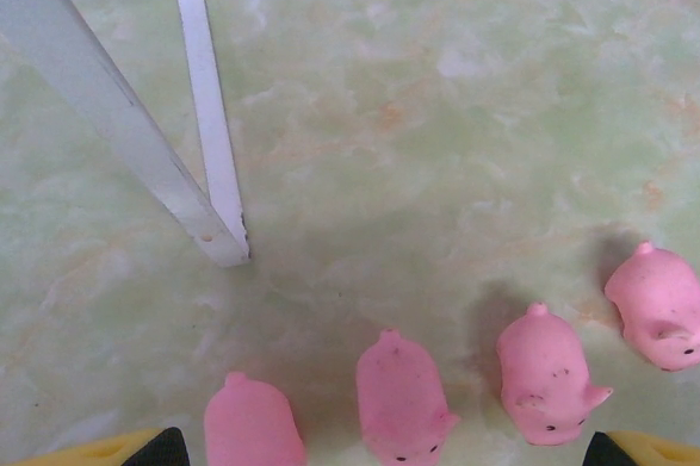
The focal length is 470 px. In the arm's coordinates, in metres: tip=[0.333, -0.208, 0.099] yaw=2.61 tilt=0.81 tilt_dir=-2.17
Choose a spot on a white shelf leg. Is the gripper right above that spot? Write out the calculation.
White shelf leg: at (41, 22)
Where the gripper would land: (373, 423)
Error right in the image ~ -0.057 m
Error up in the image ~ 0.058 m
Image right, in the arm's axes = (cos(yaw), sin(yaw)) = (cos(2.61), sin(2.61)) = (-0.862, 0.507)
Image up, in the arm's axes = (-sin(yaw), cos(yaw)) = (-0.507, -0.862)
Move = error right * image right + error up * image up = -0.057 * (-0.862, 0.507) + 0.058 * (-0.507, -0.862) = (0.020, -0.079) m
New position = tip + move = (0.333, -0.208) + (0.020, -0.079) = (0.353, -0.287) m
Length of the move = sqrt(0.020**2 + (-0.079)**2) = 0.081 m
Lined up (within 0.02 m)? 0.081 >= 0.02, so no
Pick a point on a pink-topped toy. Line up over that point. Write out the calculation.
Pink-topped toy: at (671, 320)
Where the gripper would land: (373, 423)
Error right in the image ~ 0.107 m
Error up in the image ~ 0.037 m
Image right, in the arm's axes = (cos(yaw), sin(yaw)) = (cos(2.61), sin(2.61)) = (-0.862, 0.507)
Image up, in the arm's axes = (-sin(yaw), cos(yaw)) = (-0.507, -0.862)
Move = error right * image right + error up * image up = 0.107 * (-0.862, 0.507) + 0.037 * (-0.507, -0.862) = (-0.111, 0.022) m
New position = tip + move = (0.333, -0.208) + (-0.111, 0.022) = (0.222, -0.186) m
Length of the move = sqrt((-0.111)**2 + 0.022**2) = 0.113 m
Lined up before the move (within 0.02 m)? 0.113 >= 0.02, so no
